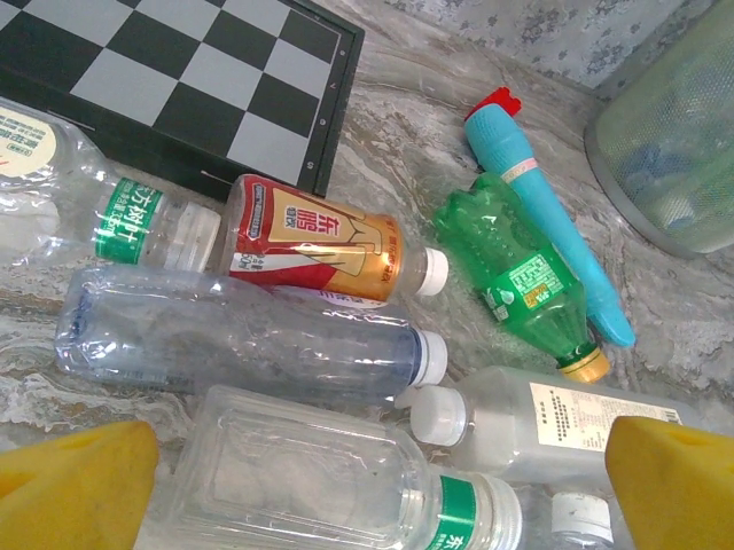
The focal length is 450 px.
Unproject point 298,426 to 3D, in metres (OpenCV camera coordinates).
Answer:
(-0.030, 0.062, 0.184)

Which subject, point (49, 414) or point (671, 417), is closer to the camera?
point (49, 414)

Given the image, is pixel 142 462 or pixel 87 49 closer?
pixel 142 462

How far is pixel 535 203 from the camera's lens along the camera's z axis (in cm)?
37.7

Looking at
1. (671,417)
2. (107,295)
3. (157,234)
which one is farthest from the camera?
(671,417)

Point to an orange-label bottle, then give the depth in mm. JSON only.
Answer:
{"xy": [317, 252], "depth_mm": 227}

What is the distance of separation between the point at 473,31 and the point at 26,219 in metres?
0.524

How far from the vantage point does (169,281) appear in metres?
0.194

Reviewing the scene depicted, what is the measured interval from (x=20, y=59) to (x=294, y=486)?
23.9 cm

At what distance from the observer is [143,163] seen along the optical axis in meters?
0.255

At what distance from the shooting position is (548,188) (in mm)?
383

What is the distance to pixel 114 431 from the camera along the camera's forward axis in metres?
0.083

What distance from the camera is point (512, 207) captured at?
31.3 cm

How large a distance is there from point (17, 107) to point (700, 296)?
59.9 centimetres

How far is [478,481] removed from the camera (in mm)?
222

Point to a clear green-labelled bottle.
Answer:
[333, 476]

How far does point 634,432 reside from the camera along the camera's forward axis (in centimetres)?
8.4

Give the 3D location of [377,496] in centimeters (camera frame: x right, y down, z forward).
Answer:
(0.2, 9.0, 18.3)

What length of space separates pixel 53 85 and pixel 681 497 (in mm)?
285

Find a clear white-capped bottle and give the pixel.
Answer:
(241, 338)
